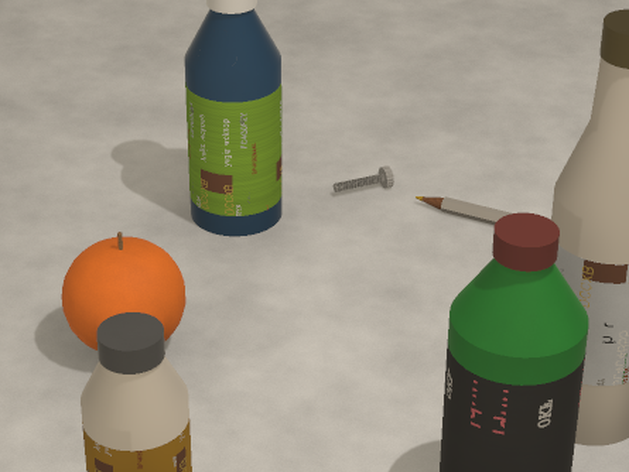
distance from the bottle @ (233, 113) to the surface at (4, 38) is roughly 0.35m
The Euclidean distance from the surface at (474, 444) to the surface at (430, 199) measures 0.31m.
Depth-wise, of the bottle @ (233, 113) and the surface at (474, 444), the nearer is the surface at (474, 444).
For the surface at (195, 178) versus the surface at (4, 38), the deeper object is the surface at (4, 38).
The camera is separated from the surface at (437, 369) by 0.92m.
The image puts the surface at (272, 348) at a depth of 0.93m.
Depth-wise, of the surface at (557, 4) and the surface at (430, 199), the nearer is the surface at (430, 199).
